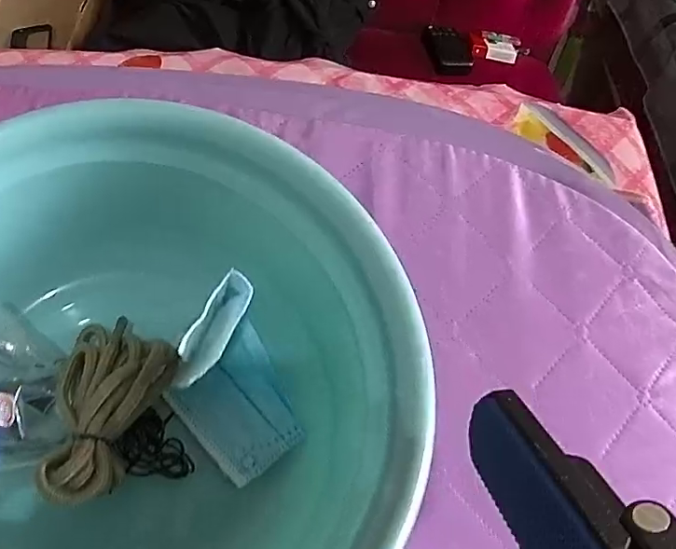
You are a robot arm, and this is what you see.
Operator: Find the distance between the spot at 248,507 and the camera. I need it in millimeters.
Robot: 262 mm.
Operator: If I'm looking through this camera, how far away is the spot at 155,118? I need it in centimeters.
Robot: 25.6 cm.
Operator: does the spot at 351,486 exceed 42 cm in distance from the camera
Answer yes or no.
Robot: No.
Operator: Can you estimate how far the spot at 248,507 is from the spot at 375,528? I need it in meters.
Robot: 0.097 m.
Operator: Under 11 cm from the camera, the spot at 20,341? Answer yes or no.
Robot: No.
